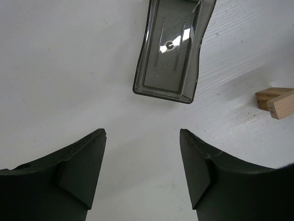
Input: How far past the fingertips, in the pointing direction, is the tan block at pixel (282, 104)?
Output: Approximately 6.7 centimetres.
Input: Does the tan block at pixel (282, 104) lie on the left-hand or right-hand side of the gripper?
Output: Right.
